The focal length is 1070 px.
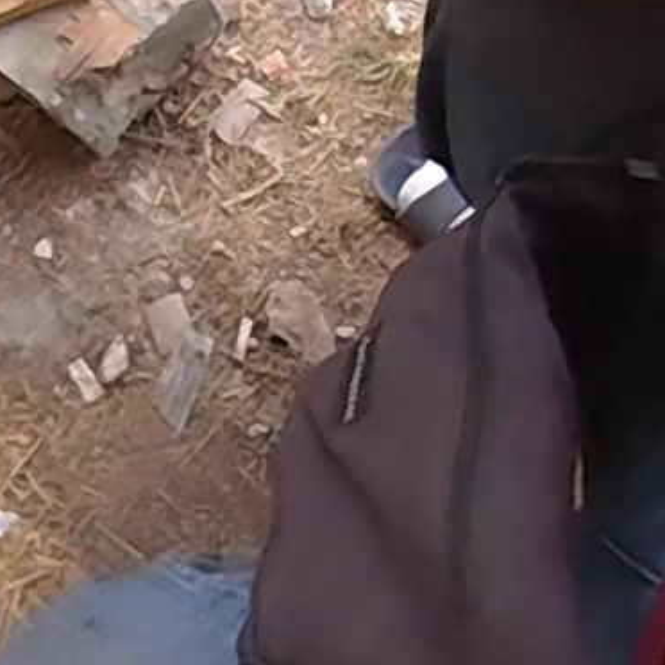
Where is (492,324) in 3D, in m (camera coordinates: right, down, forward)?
(0.053, -0.004, 0.361)

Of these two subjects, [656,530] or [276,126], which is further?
[276,126]

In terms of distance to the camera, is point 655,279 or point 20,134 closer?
point 655,279

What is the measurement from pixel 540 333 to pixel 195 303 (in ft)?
1.710

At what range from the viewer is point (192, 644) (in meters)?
0.449

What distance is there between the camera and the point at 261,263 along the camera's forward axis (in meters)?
0.848

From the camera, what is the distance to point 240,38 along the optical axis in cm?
85.7

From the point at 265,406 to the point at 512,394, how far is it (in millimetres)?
514

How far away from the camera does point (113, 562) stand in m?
0.845

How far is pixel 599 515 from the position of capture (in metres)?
0.462

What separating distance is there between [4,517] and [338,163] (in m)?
0.376

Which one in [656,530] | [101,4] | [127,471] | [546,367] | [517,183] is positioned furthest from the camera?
[127,471]

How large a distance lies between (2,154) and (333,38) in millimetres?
293

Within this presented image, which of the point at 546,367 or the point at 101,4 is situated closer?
the point at 546,367

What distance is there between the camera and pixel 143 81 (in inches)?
31.32

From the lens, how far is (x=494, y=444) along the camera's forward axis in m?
0.337

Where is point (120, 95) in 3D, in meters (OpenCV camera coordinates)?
(-0.163, -0.181, 0.797)

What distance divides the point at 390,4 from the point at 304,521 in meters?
0.570

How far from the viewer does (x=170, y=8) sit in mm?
751

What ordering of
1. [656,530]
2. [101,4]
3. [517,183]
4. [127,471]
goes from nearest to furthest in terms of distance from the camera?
1. [517,183]
2. [656,530]
3. [101,4]
4. [127,471]

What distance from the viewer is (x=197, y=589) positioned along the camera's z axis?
477 millimetres

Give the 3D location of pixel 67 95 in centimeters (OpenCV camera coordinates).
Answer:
(-19.7, -17.5, 76.7)

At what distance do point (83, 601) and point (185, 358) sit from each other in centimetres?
39.6
